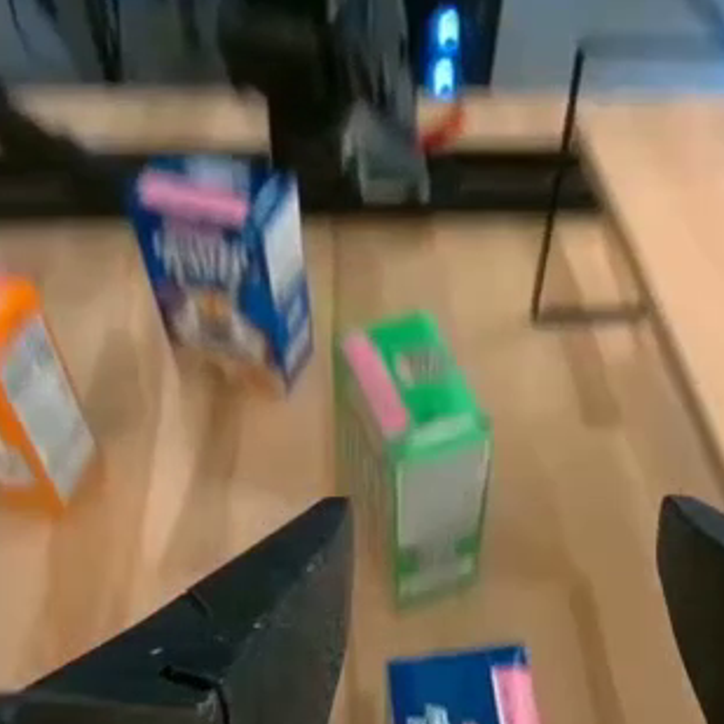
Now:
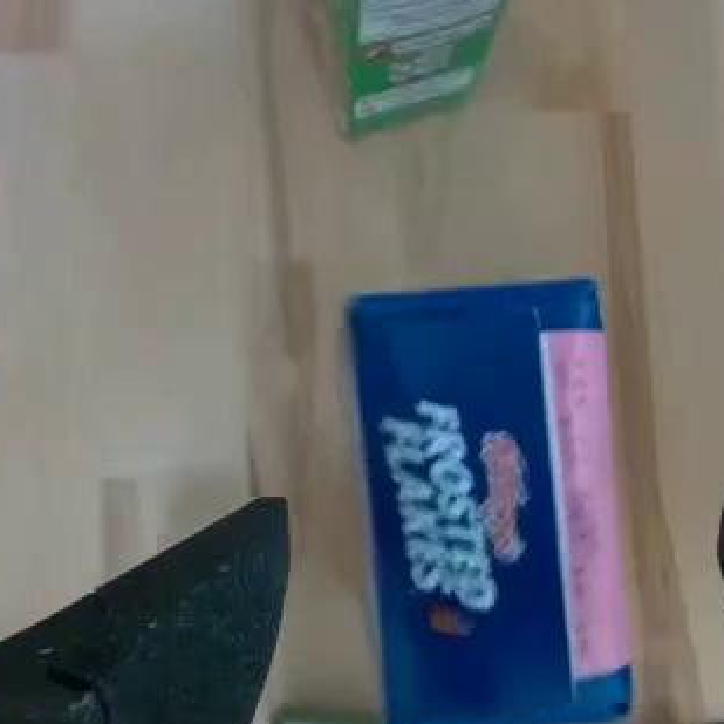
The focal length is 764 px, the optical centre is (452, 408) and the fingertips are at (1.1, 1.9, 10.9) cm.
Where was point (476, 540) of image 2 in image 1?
out of view
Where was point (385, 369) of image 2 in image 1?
[408, 691]
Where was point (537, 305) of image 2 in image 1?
[490, 656]
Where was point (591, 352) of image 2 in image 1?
[522, 681]
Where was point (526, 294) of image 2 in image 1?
[484, 654]
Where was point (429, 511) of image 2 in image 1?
out of view
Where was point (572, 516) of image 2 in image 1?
out of view
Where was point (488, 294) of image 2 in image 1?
[464, 656]
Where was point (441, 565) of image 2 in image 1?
out of view
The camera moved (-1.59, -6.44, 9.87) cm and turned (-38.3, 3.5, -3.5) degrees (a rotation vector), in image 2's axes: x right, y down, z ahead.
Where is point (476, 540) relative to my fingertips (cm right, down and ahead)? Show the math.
Same point in image 1: out of view, so can't triangulate
Depth by eye ≈ 11.5 cm
Right of the camera = (x − centre x) × depth / focal length = (476 − 452) × 11.5 / 764 = 0.4 cm
Down from the camera = (y − centre y) × depth / focal length = (540 − 408) × 11.5 / 764 = 2.0 cm
Offset = (right, down, depth) − fingertips = (0.4, 2.0, 11.5) − (1.1, 1.9, 10.9) = (-0.7, 0.1, 0.6) cm
Between the fingers? yes
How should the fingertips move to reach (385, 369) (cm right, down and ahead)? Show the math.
Same point in image 1: (408, 691)
Lens distortion: small
With the camera's turn undone = (408, 691) rotated by (38.3, -3.5, 3.5) degrees = (359, 156)
Disparity in y = 156 − 369 = -213 px
Pixels from centre = 156 − 408 = -252 px
Depth = (focal length × move down − pixels from centre × move ahead) / disparity = (764 × (-6.44) − (-252) × 9.87) / (-213) = (-4920.16 − (-2487.24)) / (-213) = -2432.92 / (-213) = 11.4 cm
Right of the camera = (x − centre x) × depth / focal length = (385 − 452) × 11.4 / 764 = -1.0 cm
Down from the camera = (y − centre y) × depth / focal length = (369 − 408) × 11.4 / 764 = -0.6 cm
Offset = (right, down, depth) − fingertips = (-1.0, -0.6, 11.4) − (1.1, 1.9, 10.9) = (-2.1, -2.5, 0.5) cm
Between the fingers? no
